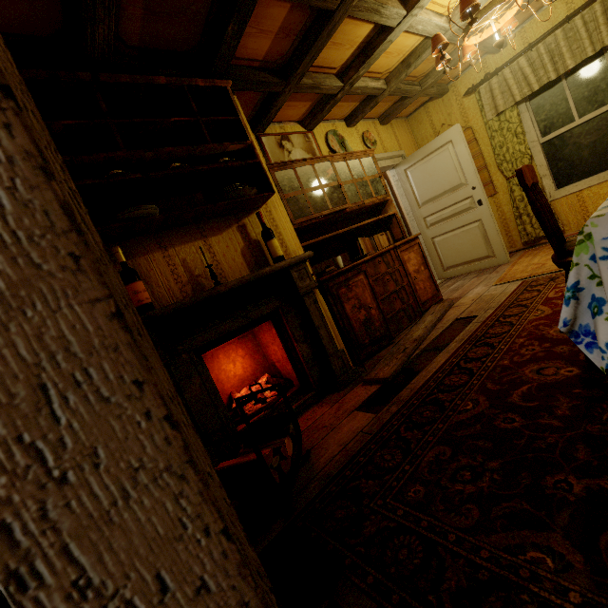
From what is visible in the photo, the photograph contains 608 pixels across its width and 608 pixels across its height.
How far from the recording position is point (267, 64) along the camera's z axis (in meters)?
2.75

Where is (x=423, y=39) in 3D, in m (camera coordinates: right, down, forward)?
(1.34, -2.97, 3.41)

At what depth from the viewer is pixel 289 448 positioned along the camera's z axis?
5.93 feet

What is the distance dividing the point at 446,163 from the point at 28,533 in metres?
5.37

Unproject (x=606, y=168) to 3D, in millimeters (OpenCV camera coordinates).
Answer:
(3981, -1781, 4000)

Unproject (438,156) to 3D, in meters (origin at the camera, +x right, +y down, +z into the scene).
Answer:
(2.01, -2.21, 4.55)

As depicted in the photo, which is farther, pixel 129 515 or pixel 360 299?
pixel 360 299

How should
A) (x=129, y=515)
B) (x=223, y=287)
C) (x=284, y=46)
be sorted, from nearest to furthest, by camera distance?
(x=129, y=515), (x=223, y=287), (x=284, y=46)

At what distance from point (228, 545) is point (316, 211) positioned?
3104 millimetres

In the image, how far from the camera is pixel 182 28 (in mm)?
2088

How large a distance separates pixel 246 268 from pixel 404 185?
375cm

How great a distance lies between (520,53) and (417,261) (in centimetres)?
310

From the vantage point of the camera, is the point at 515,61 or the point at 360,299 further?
the point at 515,61

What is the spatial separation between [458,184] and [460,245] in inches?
36.0

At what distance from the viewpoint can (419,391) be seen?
6.78ft

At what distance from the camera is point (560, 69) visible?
3.80 metres

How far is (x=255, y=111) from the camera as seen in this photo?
337 cm

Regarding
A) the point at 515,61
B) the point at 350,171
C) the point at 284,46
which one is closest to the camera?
the point at 284,46

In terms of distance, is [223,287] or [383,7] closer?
[223,287]

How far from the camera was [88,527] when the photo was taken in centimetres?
39

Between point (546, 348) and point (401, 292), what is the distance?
71.3 inches

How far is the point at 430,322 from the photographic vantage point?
10.7ft

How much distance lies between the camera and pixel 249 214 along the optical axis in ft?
8.80
